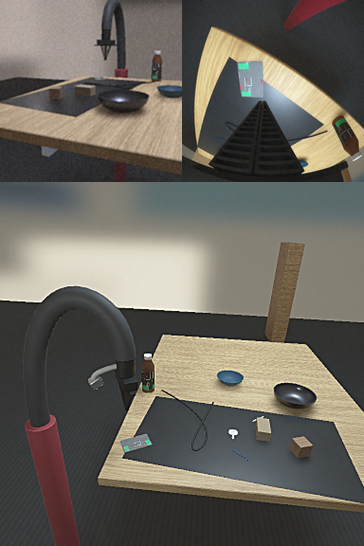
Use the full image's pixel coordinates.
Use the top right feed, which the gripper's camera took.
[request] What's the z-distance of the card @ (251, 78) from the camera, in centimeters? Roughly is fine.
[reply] Looks like 21cm.
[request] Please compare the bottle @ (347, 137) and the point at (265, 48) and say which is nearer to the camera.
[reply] The bottle @ (347, 137), I think.
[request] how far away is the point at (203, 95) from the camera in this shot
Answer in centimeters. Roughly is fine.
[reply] It's 23cm away.
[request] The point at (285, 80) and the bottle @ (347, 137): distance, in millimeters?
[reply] Around 238mm, point to point.
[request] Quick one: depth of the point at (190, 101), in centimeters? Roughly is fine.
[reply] Its depth is about 127cm.
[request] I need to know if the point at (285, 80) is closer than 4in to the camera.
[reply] nope
